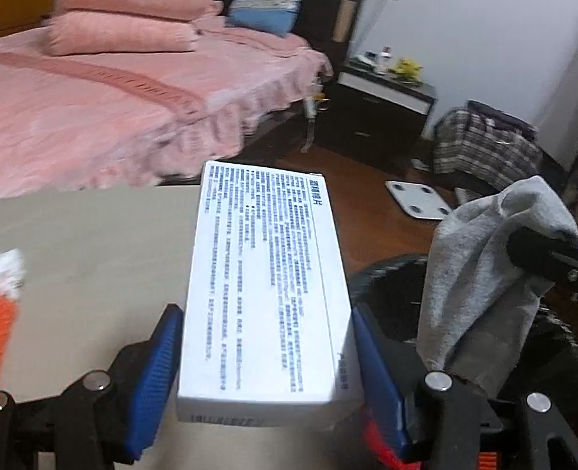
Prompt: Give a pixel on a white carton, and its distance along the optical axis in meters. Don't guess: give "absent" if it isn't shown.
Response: (266, 292), 0.113 m

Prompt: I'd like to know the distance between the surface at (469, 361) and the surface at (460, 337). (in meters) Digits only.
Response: 0.013

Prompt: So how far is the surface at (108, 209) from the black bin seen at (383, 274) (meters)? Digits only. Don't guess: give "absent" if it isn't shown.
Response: 0.319

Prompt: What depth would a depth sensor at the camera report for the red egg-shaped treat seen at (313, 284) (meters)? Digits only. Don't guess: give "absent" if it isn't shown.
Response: absent

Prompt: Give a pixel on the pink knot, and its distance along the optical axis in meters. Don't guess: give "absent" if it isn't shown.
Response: absent

